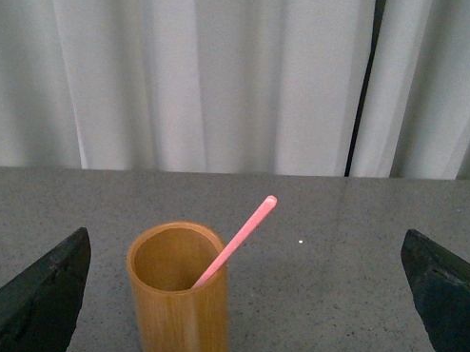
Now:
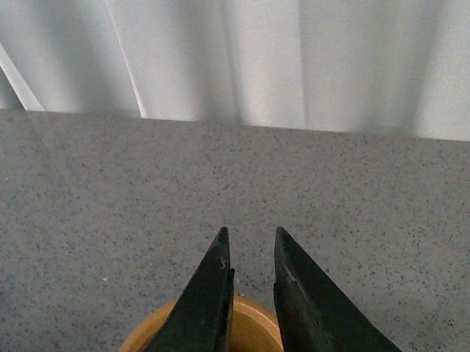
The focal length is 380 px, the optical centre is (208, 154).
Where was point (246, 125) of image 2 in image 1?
[165, 171]
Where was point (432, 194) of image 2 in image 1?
[284, 203]
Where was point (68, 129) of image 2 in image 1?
[19, 178]
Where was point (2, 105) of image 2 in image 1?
out of view
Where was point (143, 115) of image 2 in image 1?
[84, 166]
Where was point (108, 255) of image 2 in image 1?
hidden
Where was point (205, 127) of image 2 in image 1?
[134, 173]
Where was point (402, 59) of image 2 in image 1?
[262, 124]
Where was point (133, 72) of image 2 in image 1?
[81, 132]
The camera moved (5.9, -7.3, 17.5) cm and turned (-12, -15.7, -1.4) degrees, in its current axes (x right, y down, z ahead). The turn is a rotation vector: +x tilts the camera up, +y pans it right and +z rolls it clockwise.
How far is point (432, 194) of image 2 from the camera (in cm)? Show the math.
In image 1: (284, 203)
Lens distortion: small
With the camera's turn undone = (284, 203) rotated by (12, 15.7, 1.4) degrees = (401, 127)
Shift in y = 127 - 194 = -67 px
Pixels from centre = 127 - 154 = -27 px
Depth = (focal length × move down - pixels from centre × move ahead) / shift = (380 × (-7.3) - (-27) × 17.5) / (-67) = (-2774 - (-472.5)) / (-67) = -2301.5 / (-67) = 34.4 cm
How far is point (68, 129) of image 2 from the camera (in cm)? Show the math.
In image 1: (19, 178)
Lens distortion: small
With the camera's turn undone = (19, 178) rotated by (12, 15.7, 1.4) degrees = (135, 96)
Shift in x = 135 - 68 = 67 px
Pixels from centre = 135 - 208 = -73 px
Depth = (focal length × move right - pixels from centre × move ahead) / shift = (380 × 5.9 - (-73) × 17.5) / 67 = (2242 - (-1277.5)) / 67 = 3519.5 / 67 = 52.5 cm
